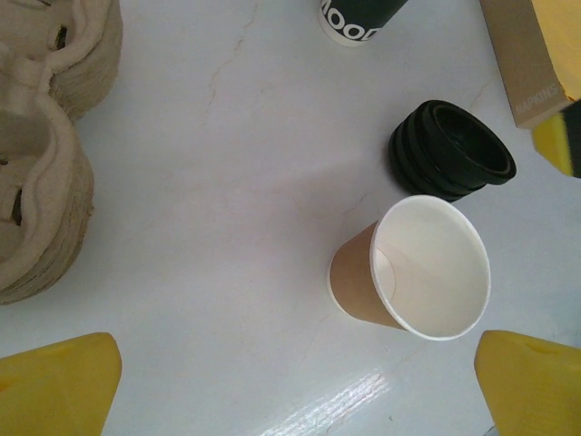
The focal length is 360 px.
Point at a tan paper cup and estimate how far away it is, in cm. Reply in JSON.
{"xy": [412, 272], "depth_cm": 28.2}
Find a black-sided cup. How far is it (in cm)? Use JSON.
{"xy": [351, 22], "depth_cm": 32.8}
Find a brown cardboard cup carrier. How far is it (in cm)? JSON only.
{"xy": [83, 44], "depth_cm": 18.2}
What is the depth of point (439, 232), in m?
0.249
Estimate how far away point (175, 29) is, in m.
0.301
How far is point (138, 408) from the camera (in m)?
0.223
